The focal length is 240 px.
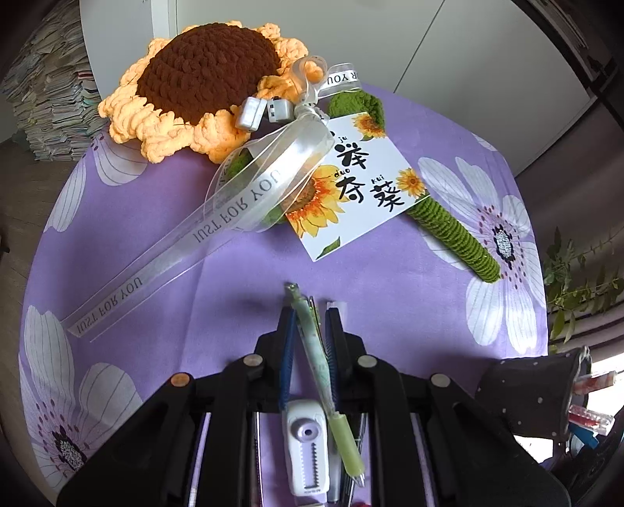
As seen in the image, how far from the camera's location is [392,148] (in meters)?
0.17

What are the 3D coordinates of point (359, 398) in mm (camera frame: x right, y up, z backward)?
(15, -45, -64)

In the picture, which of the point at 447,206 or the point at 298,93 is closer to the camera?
the point at 298,93

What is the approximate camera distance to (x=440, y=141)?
25.3 cm

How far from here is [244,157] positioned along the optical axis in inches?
5.28

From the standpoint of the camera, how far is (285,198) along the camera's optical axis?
0.13 meters

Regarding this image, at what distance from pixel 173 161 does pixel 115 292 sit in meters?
0.11

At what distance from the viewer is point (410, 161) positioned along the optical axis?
0.21 metres

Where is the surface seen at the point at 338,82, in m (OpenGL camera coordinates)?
(0.022, 0.147, -0.168)

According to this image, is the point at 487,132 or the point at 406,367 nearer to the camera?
the point at 406,367

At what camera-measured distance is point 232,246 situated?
0.15 metres

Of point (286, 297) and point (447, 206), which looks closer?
point (286, 297)

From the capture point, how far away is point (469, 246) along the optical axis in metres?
0.17

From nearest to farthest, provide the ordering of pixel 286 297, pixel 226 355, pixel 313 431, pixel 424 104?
pixel 313 431, pixel 226 355, pixel 286 297, pixel 424 104

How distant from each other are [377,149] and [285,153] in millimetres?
86

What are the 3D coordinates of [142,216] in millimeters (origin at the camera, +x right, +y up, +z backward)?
(-124, 27, -142)

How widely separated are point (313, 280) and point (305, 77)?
0.447ft

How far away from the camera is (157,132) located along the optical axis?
0.417ft

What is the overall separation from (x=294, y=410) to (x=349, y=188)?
0.14m

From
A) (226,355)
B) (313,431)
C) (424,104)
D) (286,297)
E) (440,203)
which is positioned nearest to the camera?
(313,431)

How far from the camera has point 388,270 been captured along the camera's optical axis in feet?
0.55

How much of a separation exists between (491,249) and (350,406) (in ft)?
0.77

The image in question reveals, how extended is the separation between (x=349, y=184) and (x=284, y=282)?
0.249 feet
